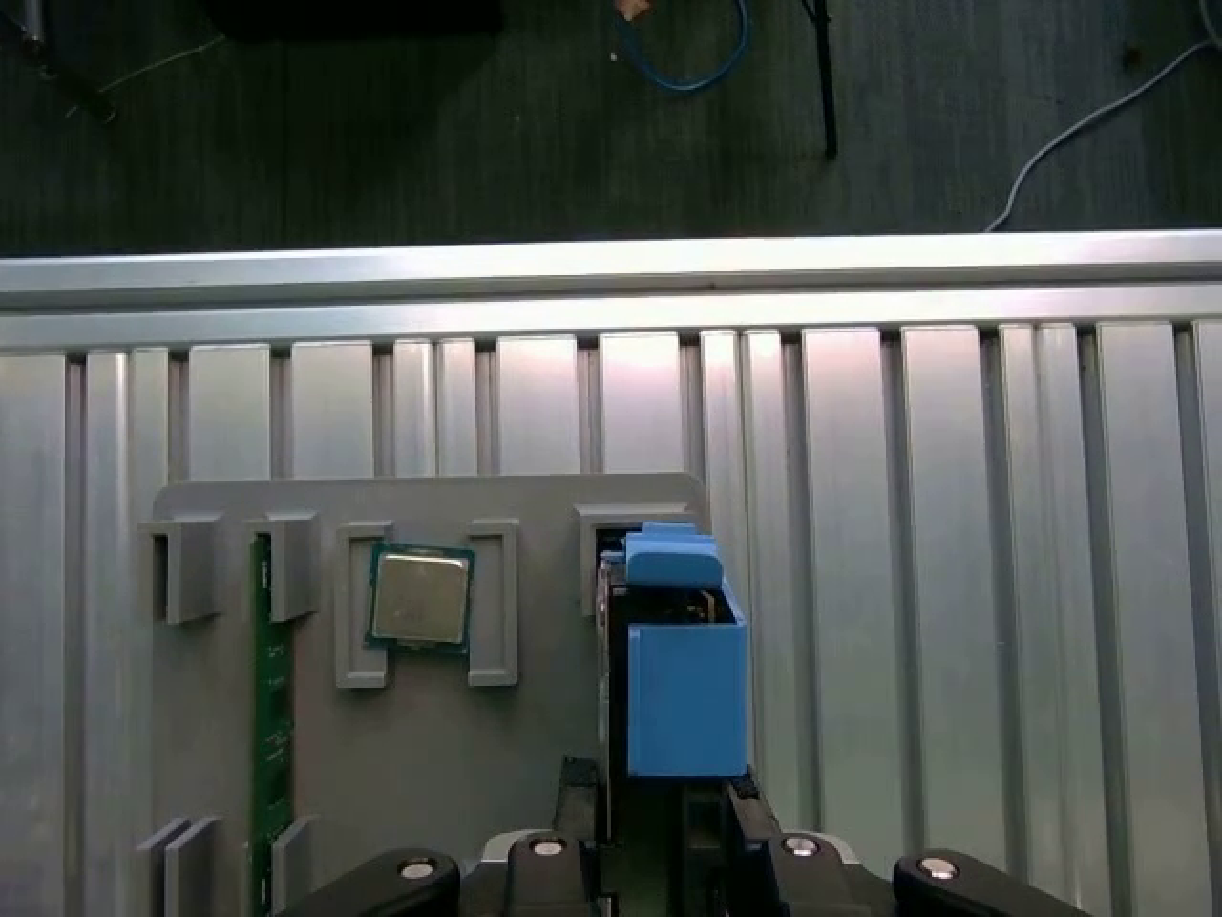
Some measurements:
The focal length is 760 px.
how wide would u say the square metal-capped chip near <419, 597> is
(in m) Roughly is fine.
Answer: approx. 0.03 m
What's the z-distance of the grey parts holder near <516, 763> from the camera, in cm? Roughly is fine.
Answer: approx. 28 cm
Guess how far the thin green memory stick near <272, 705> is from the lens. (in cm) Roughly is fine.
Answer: approx. 26 cm
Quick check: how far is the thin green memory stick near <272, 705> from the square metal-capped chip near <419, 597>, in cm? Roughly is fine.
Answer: approx. 6 cm
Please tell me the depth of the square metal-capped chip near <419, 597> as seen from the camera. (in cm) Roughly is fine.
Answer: approx. 27 cm
